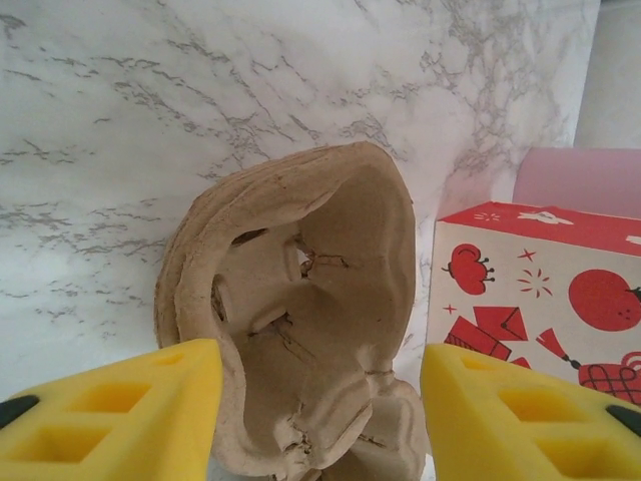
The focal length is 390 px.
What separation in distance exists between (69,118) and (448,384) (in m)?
0.12

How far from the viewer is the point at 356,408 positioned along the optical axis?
6.33 inches

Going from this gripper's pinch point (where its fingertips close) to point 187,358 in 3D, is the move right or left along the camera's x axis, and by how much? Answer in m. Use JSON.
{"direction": "left", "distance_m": 0.028}

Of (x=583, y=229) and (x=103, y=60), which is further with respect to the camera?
(x=583, y=229)

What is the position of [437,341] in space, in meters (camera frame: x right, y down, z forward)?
(0.095, 0.083, 0.315)

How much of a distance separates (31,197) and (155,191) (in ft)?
0.12

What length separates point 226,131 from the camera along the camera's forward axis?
15.3 cm

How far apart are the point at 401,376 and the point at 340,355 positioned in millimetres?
152

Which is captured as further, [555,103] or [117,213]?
[555,103]

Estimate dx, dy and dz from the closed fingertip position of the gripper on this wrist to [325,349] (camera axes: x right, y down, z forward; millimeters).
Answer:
(2, 18, 73)

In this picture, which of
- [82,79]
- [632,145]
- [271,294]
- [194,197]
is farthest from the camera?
[632,145]

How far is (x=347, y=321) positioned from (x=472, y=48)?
229 mm

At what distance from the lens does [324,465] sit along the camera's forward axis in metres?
0.15

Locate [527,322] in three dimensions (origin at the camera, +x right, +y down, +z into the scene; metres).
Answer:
(0.141, 0.056, 0.263)

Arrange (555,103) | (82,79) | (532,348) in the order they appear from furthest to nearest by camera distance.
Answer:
1. (555,103)
2. (532,348)
3. (82,79)

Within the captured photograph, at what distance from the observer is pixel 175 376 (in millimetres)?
72

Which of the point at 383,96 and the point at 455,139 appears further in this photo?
the point at 455,139

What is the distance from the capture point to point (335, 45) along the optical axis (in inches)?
7.32

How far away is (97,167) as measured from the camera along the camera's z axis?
0.12 metres

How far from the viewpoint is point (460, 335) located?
299mm

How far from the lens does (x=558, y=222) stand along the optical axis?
0.912ft

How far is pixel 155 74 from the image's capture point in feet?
0.43

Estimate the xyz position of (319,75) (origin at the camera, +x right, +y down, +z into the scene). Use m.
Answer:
(0.000, -0.076, 0.183)

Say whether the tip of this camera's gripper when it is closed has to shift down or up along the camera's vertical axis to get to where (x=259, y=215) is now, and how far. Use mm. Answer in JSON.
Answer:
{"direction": "up", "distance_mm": 36}

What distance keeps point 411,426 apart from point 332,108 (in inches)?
6.54

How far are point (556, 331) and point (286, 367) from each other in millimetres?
190

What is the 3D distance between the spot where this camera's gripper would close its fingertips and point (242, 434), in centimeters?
4.6
